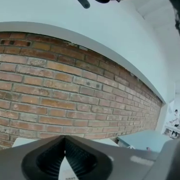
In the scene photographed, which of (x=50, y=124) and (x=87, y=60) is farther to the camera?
(x=87, y=60)

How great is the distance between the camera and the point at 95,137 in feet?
1.904

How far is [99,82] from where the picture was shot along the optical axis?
1.906ft

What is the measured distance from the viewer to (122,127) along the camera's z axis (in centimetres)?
77.0

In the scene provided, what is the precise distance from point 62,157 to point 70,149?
24 millimetres

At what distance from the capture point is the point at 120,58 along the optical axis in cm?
54.4

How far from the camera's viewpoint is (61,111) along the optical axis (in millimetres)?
429

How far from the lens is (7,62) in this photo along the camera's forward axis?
255mm

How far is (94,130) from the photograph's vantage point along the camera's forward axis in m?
0.570

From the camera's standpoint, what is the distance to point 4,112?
23.1 centimetres

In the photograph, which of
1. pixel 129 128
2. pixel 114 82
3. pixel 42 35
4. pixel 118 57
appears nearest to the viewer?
pixel 42 35

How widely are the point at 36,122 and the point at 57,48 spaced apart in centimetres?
49.5

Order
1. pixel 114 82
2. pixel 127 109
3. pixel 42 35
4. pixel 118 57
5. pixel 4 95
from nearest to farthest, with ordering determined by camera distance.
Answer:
pixel 4 95 → pixel 42 35 → pixel 118 57 → pixel 114 82 → pixel 127 109

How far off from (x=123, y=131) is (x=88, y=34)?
95.0 cm

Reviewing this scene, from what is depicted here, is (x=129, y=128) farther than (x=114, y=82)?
Yes

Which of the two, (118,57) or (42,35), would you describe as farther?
(118,57)

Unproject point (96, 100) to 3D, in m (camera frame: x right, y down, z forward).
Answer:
(0.047, 0.078, 0.568)

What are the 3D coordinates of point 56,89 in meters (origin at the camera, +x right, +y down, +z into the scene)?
(-0.200, -0.008, 0.416)

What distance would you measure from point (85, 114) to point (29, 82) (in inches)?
17.06

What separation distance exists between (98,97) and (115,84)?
0.711ft

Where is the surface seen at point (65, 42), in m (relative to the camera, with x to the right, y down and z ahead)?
(-0.142, -0.328, 0.448)

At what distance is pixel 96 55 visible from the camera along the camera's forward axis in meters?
0.573

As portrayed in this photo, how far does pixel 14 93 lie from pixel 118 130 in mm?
952
